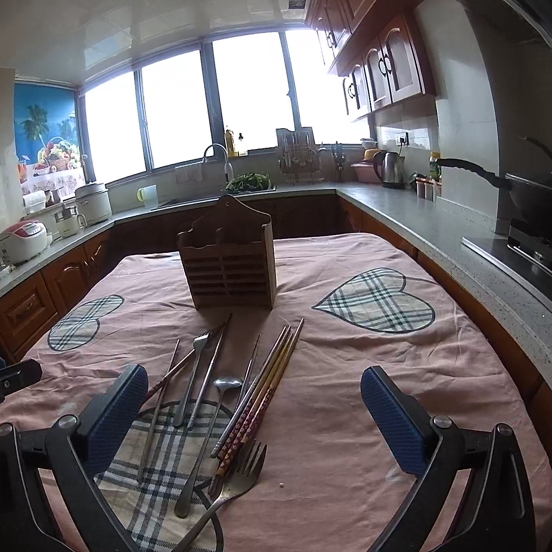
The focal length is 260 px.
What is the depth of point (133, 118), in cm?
182.7
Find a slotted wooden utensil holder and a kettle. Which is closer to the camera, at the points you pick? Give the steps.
Slotted wooden utensil holder: at (229, 263), depth ≈ 40.8 cm
Kettle: at (390, 169), depth ≈ 125.6 cm
Compare the depths: 40.8 < 125.6
Closer to the camera: slotted wooden utensil holder
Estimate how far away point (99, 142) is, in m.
1.935
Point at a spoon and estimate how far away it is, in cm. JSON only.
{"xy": [226, 384], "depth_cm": 28.8}
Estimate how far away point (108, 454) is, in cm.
6.6
